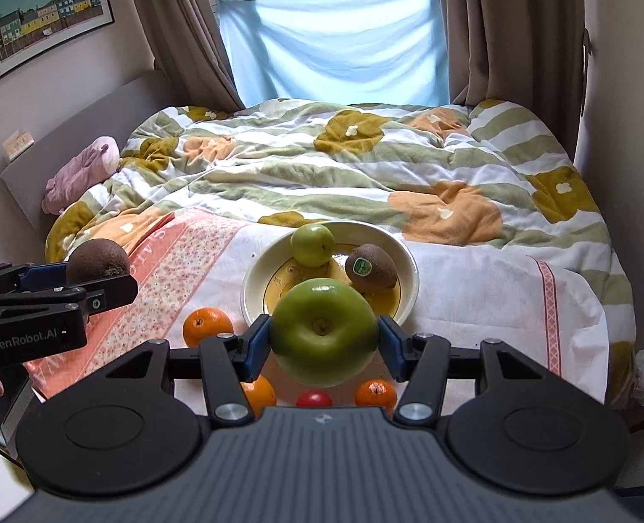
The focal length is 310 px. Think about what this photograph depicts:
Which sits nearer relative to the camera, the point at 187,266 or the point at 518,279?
the point at 518,279

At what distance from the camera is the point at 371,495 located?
3.8 centimetres

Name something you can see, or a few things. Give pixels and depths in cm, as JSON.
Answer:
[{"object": "small green apple", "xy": [312, 244], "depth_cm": 37.1}, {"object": "cream bowl", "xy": [406, 278], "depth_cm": 34.1}, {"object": "stickered kiwi", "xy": [370, 267], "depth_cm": 33.3}, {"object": "big green apple", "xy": [323, 331], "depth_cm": 12.2}]

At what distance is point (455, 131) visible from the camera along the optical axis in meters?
0.97

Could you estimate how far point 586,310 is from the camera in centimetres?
26.2

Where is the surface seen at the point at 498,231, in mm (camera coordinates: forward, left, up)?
(620, -395, 64)

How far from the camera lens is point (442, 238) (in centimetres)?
64.4

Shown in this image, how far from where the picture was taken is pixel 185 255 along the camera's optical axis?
47.2cm

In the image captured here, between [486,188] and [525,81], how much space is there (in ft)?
2.11

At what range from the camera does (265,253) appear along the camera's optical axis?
39.3 cm

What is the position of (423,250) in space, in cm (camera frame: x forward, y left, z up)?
(40.0, -13.4, 1.4)

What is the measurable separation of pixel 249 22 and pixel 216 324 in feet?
5.38

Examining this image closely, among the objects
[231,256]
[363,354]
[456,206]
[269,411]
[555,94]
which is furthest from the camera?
[555,94]

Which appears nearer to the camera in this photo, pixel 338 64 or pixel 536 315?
pixel 536 315

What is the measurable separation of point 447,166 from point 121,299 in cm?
83.0

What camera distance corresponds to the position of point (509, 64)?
0.83 m

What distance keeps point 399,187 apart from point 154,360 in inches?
31.48

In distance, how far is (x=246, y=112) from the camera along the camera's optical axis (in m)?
1.43
